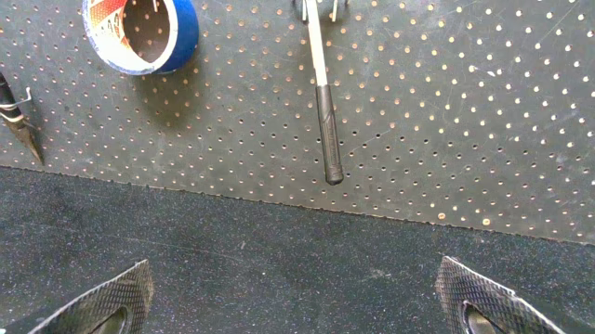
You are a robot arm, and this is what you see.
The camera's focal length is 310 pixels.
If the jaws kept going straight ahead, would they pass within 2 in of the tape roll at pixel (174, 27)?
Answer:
No.
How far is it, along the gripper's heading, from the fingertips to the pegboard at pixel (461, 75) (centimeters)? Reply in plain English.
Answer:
The forward distance from the fingertips along the gripper's axis to the pegboard at pixel (461, 75) is 23.4 cm.
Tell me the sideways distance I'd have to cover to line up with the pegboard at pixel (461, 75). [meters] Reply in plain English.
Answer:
Lining my fingers up with the pegboard at pixel (461, 75) takes a sideways move of 0.157 m to the right.
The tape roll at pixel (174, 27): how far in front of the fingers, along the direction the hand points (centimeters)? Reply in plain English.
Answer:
To be level with the tape roll at pixel (174, 27), the gripper must still advance 22.3 cm.
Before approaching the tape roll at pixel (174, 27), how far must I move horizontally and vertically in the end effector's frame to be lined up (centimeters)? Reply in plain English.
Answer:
To line the gripper up with the tape roll at pixel (174, 27) in its own frame, it should move 11.3 cm to the left and 5.8 cm up.
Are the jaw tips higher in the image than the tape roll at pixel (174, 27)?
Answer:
No.
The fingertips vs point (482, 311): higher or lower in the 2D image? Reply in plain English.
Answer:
The fingertips are higher in the 2D image.
